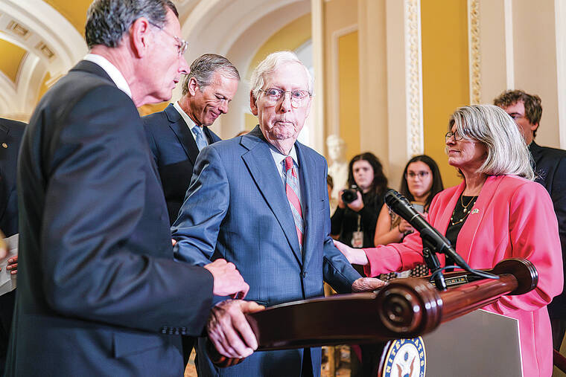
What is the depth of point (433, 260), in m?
1.184
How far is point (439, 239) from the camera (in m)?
1.161
